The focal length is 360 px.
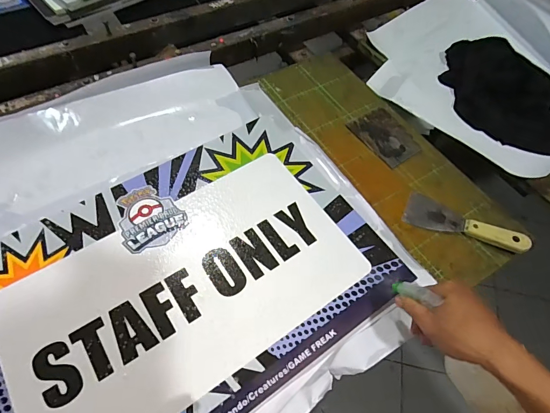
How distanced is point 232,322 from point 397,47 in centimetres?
74.2

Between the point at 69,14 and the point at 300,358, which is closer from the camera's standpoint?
the point at 300,358

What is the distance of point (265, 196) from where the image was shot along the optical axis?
0.621 m

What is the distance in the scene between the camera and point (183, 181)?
0.634m

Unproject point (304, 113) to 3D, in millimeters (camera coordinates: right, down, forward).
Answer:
(62, -194, 751)

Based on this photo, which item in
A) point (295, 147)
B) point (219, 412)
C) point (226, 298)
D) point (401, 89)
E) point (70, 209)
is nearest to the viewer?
point (219, 412)

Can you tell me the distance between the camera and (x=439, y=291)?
432mm

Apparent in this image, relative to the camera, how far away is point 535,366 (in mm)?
337

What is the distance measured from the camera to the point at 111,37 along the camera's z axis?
80.0 centimetres

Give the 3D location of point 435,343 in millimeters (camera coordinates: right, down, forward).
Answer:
(183, 156, 408)

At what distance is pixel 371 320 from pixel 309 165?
288 mm

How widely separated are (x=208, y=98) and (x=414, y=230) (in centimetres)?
48.1

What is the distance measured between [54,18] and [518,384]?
106.5cm

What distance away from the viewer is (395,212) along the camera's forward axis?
0.640 meters

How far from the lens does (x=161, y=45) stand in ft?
2.806

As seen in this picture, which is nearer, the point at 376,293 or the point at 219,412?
the point at 219,412

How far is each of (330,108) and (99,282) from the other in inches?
21.63

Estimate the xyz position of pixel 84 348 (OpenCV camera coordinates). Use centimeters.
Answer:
(-25.5, 18.9, 48.1)

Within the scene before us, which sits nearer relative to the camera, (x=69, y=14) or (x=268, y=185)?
(x=268, y=185)

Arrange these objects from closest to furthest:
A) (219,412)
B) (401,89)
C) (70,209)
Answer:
(219,412), (70,209), (401,89)

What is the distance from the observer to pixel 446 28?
912mm

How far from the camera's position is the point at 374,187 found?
665 mm

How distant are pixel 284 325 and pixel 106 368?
24.2 cm
